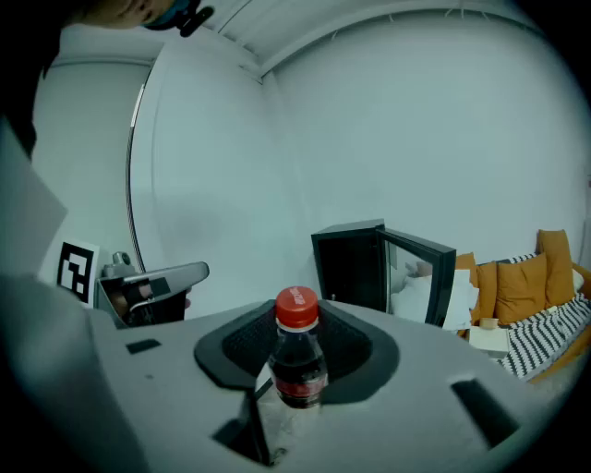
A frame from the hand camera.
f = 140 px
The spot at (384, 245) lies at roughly 50.9 centimeters from the camera.
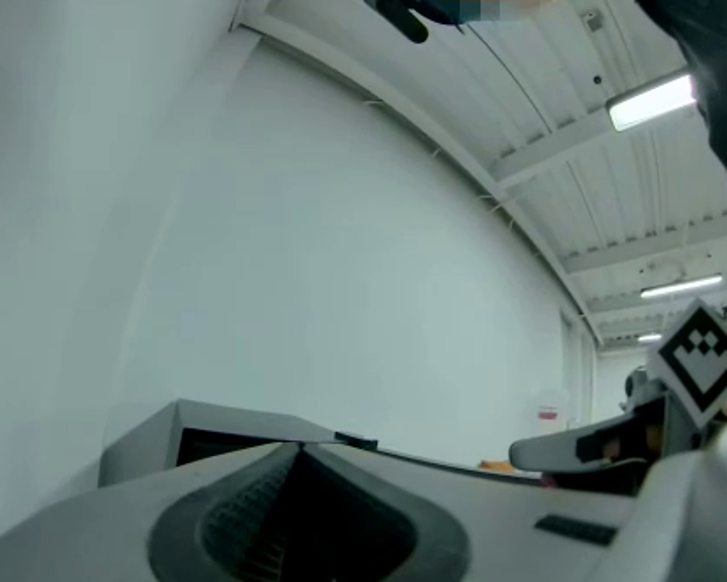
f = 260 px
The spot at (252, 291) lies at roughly 76.6 centimeters from the camera.
